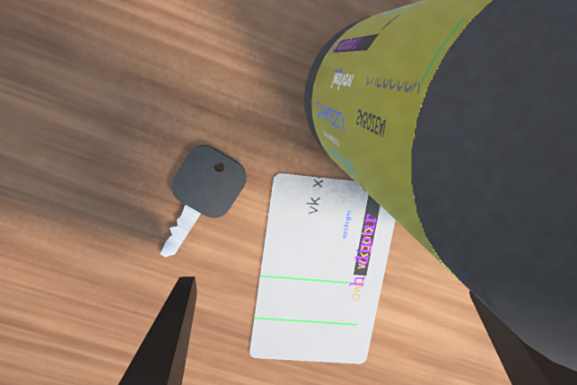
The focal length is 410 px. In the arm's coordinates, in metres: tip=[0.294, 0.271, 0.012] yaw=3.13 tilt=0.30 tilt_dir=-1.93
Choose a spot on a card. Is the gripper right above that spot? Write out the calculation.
Card: at (319, 271)
Where the gripper would land: (318, 253)
Offset right in the picture ≈ 0.001 m
Offset up in the picture ≈ -0.009 m
Picture right, in the arm's axes = (cos(yaw), sin(yaw)) = (cos(3.13), sin(3.13)) = (-1.000, 0.012)
Picture up, in the arm's axes = (-sin(yaw), cos(yaw)) = (-0.012, -1.000)
Move = offset right × picture right + offset up × picture up = 0.001 × (-1.000, 0.012) + (-0.009) × (-0.012, -1.000) = (-0.001, 0.009) m
New position = tip + move = (0.294, 0.271) + (-0.001, 0.009) = (0.293, 0.280) m
Distance to move = √((-0.001)² + 0.009²) = 0.009 m
Lined up (within 0.02 m)? 0.009 < 0.02, so yes
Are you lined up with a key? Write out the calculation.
Key: at (204, 190)
Where the gripper would land: (318, 253)
Offset right in the picture ≈ -0.046 m
Offset up in the picture ≈ 0.030 m
Picture right, in the arm's axes = (cos(yaw), sin(yaw)) = (cos(3.13), sin(3.13)) = (-1.000, 0.012)
Picture up, in the arm's axes = (-sin(yaw), cos(yaw)) = (-0.012, -1.000)
Move = offset right × picture right + offset up × picture up = -0.046 × (-1.000, 0.012) + 0.030 × (-0.012, -1.000) = (0.046, -0.031) m
New position = tip + move = (0.294, 0.271) + (0.046, -0.031) = (0.340, 0.240) m
Distance to move = √(0.046² + (-0.031)²) = 0.055 m
Lined up (within 0.02 m)? 0.055 ≥ 0.02, so no
